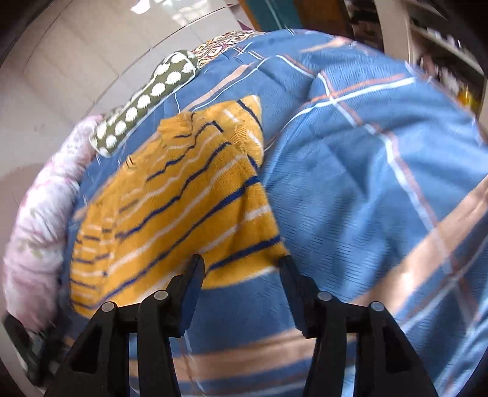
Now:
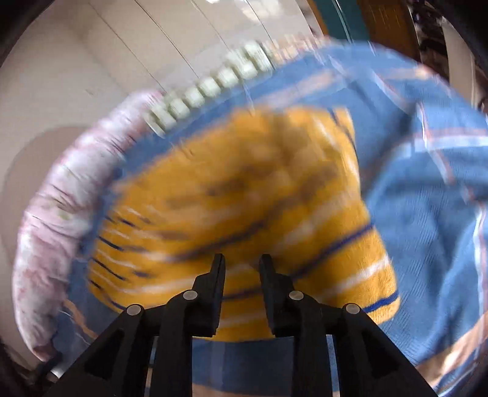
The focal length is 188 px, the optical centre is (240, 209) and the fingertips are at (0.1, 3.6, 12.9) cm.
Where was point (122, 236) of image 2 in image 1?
[90, 251]
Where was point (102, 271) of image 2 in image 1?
[81, 289]
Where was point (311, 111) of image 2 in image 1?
[223, 100]
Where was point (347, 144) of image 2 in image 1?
[250, 121]
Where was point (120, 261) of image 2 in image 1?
[92, 273]
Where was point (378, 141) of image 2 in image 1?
[284, 110]
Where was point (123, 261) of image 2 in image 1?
[94, 272]
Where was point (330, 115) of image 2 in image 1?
[237, 99]
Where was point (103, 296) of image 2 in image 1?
[87, 310]
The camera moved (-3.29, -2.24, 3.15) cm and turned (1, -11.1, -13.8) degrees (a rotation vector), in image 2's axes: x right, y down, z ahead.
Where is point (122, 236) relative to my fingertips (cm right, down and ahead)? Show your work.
Match in image 1: (90, 251)
Lens distortion: too large to triangulate
Depth: about 23.1 cm
Right of the camera: about -17.2 cm
Down from the camera: about 3.9 cm
From the fingertips = (right, down, depth) - fingertips = (-17.2, 3.9, 23.1) - (0.1, 3.6, 12.9) = (-17.3, 0.3, 10.2) cm
Between the fingers? no
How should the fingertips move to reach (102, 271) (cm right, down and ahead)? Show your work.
Match in image 1: (81, 289)
Lens distortion: too large to triangulate
Depth: about 23.2 cm
Right of the camera: about -22.5 cm
Down from the camera: about 10.0 cm
From the fingertips = (right, down, depth) - fingertips = (-22.5, 10.0, 23.2) - (0.1, 3.6, 12.9) = (-22.6, 6.4, 10.3) cm
Between the fingers? no
